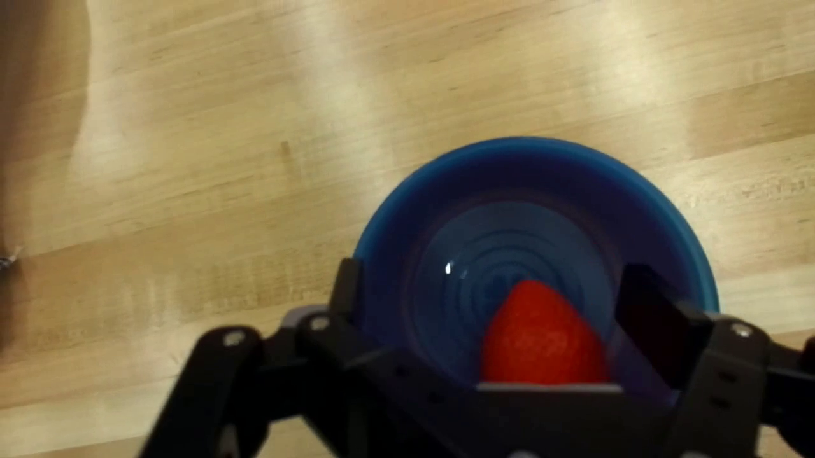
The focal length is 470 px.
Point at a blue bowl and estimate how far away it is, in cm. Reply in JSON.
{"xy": [465, 226], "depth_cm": 18.3}
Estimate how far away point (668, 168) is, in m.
0.203
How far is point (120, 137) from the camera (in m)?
0.245
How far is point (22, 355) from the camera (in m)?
0.253
